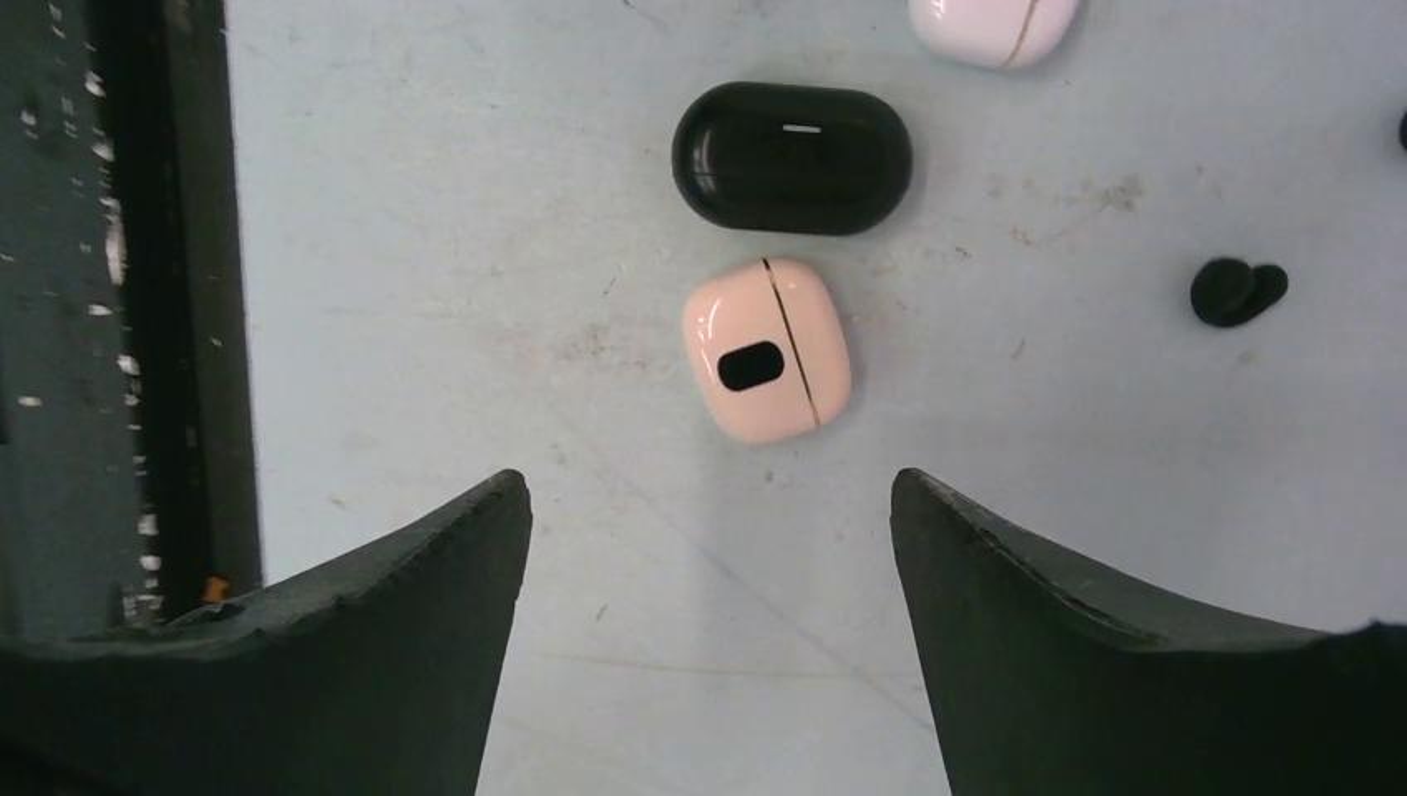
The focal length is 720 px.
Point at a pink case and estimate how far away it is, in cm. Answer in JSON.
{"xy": [769, 347], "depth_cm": 20.2}
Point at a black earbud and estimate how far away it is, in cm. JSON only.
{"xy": [1235, 294], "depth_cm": 21.5}
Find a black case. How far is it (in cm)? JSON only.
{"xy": [792, 158], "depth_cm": 19.0}
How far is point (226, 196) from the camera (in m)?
0.21
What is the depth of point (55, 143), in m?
0.20
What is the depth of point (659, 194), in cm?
21.3
